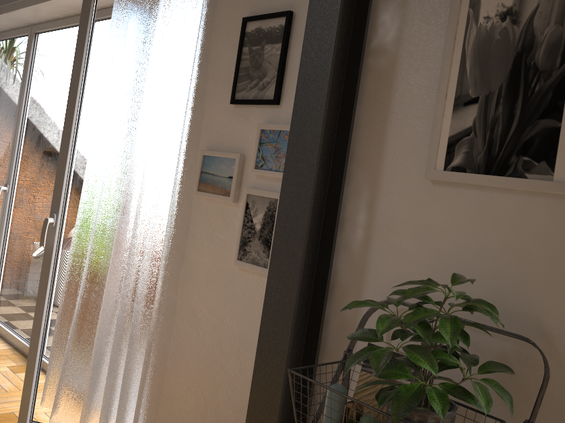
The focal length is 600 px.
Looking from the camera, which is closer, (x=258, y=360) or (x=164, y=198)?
(x=258, y=360)

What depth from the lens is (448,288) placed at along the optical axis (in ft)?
4.13

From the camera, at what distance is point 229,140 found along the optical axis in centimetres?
228

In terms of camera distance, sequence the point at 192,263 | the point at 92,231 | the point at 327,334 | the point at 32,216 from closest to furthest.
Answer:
the point at 327,334 < the point at 192,263 < the point at 92,231 < the point at 32,216

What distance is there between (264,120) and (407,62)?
2.03ft

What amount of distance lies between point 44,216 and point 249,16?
2.45 m

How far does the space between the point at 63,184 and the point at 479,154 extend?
6.61ft

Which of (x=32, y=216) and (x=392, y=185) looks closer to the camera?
(x=392, y=185)

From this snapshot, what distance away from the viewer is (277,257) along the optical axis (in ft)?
5.87

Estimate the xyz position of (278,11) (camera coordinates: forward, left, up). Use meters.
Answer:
(2.14, 0.01, 0.73)

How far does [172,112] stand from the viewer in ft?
8.15

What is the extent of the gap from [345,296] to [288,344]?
0.23 m

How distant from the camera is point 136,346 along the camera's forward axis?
249 cm

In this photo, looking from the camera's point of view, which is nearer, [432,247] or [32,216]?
[432,247]

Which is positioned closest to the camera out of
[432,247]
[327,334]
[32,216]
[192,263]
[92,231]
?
[432,247]

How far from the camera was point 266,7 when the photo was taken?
2.19 meters

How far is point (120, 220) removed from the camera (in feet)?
8.62

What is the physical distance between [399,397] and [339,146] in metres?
0.83

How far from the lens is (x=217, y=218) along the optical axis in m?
2.29

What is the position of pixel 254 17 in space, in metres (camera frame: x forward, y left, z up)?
(2.20, 0.11, 0.72)

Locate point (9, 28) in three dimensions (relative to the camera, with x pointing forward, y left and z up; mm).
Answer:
(4727, 2158, 1451)

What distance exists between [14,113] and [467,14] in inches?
156

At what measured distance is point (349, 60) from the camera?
1.81 meters
